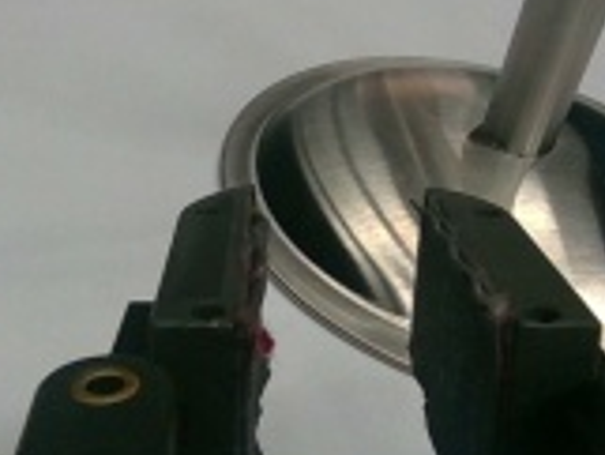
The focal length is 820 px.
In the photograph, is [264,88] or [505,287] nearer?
[505,287]

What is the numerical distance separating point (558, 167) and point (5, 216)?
0.142 meters

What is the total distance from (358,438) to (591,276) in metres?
0.073

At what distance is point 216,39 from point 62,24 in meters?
0.050

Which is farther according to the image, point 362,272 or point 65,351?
point 362,272

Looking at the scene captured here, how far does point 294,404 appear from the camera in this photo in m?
0.156

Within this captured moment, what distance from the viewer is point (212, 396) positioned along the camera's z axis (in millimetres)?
75

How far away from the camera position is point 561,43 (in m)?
0.183

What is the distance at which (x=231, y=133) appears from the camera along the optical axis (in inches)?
8.66

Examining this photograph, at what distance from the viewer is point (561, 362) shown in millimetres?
74

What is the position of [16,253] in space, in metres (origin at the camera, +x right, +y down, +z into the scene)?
(-0.063, 0.006, 0.175)

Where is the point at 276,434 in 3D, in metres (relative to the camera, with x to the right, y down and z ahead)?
(-0.005, 0.038, 0.149)

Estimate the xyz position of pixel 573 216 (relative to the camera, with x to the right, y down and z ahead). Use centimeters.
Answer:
(6.7, -0.3, 20.5)

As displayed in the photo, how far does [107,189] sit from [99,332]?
47 mm

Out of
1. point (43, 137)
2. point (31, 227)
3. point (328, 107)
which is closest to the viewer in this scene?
point (31, 227)

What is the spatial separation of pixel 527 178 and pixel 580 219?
1.8 centimetres

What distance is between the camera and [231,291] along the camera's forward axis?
79mm

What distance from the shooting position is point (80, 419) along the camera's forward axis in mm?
65

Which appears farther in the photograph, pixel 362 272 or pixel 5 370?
pixel 362 272

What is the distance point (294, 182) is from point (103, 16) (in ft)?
0.358

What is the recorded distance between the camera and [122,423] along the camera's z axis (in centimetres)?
6.5

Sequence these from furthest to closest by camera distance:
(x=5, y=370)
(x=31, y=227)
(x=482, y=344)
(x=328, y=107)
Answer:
(x=328, y=107) → (x=31, y=227) → (x=5, y=370) → (x=482, y=344)

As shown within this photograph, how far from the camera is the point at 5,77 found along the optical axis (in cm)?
23.1
